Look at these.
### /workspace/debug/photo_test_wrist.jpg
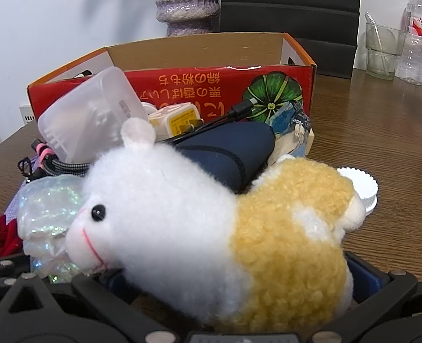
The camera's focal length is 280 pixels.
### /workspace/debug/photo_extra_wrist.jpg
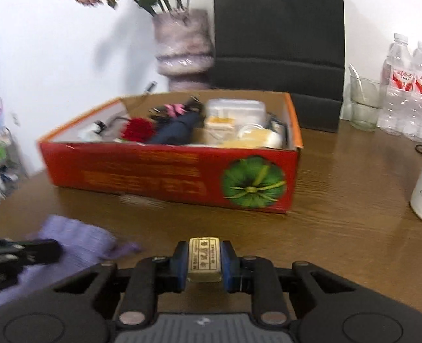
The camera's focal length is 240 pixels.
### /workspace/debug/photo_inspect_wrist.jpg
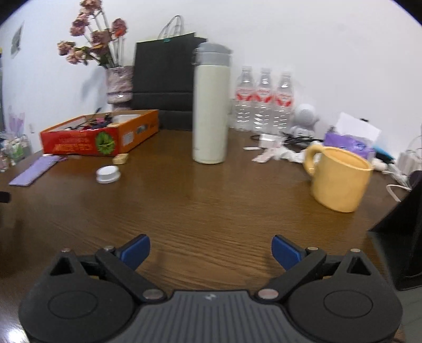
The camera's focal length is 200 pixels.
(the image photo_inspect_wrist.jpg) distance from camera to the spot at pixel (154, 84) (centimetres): 57.0
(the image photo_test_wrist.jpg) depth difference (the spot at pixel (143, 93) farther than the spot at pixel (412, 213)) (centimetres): 9.5
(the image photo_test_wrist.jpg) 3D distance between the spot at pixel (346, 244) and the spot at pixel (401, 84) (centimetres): 45.4
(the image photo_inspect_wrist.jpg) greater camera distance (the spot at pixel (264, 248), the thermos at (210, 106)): thermos at (210, 106)
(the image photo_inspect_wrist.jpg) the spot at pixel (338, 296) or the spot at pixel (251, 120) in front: spot at pixel (338, 296)
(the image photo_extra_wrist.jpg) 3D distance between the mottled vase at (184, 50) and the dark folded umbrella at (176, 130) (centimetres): 24.4
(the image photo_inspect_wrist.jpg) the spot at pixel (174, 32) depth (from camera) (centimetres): 54.0
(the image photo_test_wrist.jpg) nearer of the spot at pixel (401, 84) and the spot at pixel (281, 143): spot at pixel (281, 143)
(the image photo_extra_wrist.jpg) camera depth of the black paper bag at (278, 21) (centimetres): 36.5
